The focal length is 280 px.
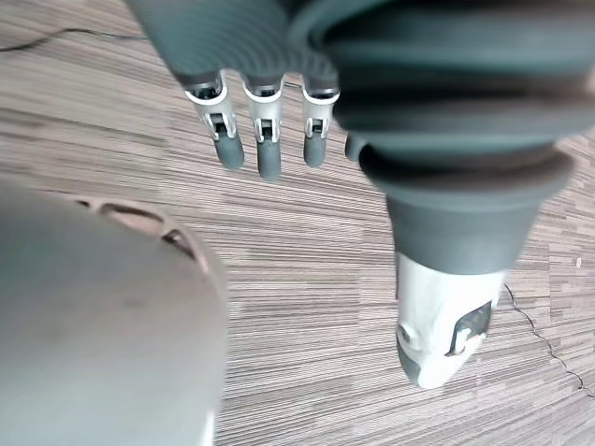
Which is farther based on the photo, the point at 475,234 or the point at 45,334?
the point at 45,334

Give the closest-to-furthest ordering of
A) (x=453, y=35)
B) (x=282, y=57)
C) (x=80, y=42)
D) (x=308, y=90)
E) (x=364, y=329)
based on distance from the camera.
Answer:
(x=453, y=35)
(x=282, y=57)
(x=308, y=90)
(x=80, y=42)
(x=364, y=329)

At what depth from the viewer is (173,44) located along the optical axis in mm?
77

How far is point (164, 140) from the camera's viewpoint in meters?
0.50

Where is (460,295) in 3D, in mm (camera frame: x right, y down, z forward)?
(44, 20, 74)

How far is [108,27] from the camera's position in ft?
1.62

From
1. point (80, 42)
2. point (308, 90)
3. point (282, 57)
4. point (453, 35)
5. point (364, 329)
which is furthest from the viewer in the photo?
point (364, 329)

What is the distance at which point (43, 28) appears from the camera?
460 mm

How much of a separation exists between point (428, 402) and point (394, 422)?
125mm

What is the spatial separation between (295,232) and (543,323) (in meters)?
1.03

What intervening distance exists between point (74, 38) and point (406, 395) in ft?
3.25

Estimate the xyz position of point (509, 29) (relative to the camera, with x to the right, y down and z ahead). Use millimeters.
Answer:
(33, -30, 44)

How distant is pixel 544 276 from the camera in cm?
101.7

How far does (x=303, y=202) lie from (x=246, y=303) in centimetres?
24.3

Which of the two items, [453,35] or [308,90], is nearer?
[453,35]

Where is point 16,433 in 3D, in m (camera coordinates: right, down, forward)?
(-0.075, 0.056, 0.073)

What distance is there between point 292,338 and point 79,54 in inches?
24.51

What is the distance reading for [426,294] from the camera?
0.256ft

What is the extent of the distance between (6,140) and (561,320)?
166.0 cm

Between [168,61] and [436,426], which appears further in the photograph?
[436,426]

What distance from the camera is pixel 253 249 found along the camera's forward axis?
1.831ft

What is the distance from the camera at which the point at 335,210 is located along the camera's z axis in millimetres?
656

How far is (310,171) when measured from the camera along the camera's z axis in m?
0.64
